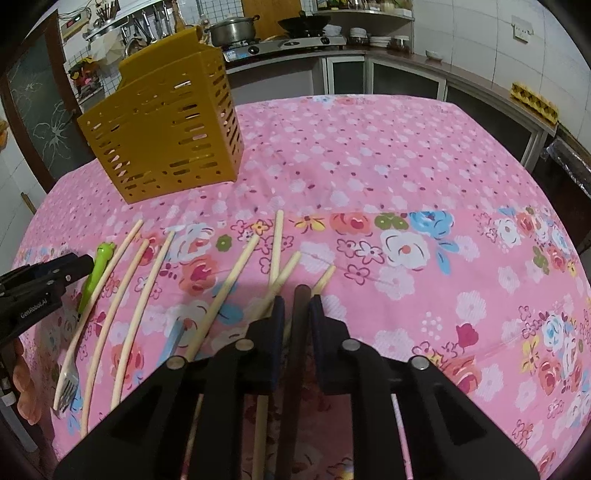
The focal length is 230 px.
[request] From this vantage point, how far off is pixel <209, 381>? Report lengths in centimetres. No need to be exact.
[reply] Approximately 6 cm.
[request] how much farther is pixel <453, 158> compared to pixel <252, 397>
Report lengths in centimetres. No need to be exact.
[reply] by 11 cm
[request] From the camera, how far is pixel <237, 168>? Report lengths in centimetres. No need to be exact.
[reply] Approximately 22 cm.
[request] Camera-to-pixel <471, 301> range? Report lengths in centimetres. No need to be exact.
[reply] I'd say 12 cm.
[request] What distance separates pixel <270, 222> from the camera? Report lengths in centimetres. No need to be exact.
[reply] I'd say 17 cm.
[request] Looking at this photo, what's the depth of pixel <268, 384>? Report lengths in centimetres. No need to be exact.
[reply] 6 cm from the camera.
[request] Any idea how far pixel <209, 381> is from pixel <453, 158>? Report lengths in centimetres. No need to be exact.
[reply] Straight line: 30 cm.
